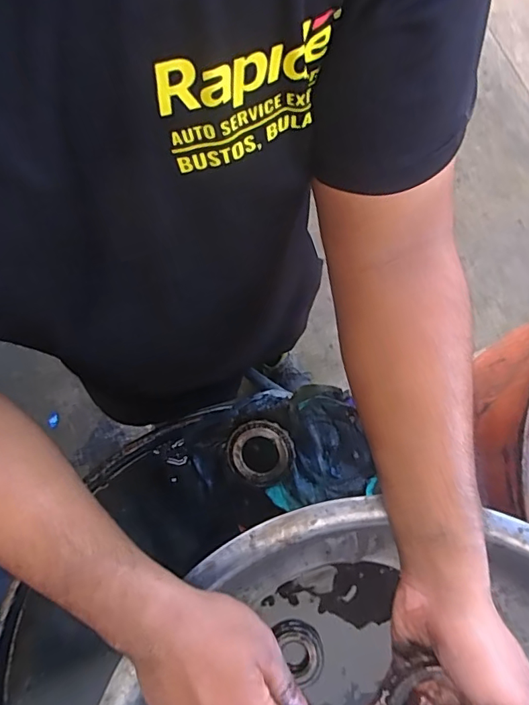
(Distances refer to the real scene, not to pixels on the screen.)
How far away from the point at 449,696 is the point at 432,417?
0.686 feet

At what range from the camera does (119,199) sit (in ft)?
0.77

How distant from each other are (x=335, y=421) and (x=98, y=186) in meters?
0.36

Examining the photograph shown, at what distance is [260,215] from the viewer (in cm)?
29.7

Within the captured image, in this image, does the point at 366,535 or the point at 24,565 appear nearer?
the point at 24,565

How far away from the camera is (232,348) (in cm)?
45.7

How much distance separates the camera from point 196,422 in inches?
20.83

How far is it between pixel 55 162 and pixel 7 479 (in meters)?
0.22

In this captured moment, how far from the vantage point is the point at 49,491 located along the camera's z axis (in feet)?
1.09

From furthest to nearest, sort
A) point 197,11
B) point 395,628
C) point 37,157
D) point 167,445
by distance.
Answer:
point 167,445 → point 395,628 → point 37,157 → point 197,11

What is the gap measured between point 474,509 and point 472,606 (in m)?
0.06

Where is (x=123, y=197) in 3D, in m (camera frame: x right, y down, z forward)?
(-0.068, -0.075, 0.235)

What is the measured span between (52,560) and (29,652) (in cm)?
29.2

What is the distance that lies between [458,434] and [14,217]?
0.29 metres

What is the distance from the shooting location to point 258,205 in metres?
0.28

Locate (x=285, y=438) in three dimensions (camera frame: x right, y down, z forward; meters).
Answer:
(0.022, 0.089, 0.509)

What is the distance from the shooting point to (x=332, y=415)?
514 mm

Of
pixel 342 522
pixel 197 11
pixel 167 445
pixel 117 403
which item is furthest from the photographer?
pixel 117 403

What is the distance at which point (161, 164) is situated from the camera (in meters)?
0.23

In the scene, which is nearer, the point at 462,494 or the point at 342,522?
the point at 462,494

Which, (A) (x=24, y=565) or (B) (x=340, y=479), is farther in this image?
(B) (x=340, y=479)

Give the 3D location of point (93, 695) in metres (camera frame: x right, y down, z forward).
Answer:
(-0.190, 0.382, 0.543)

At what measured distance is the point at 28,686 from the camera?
1.646ft
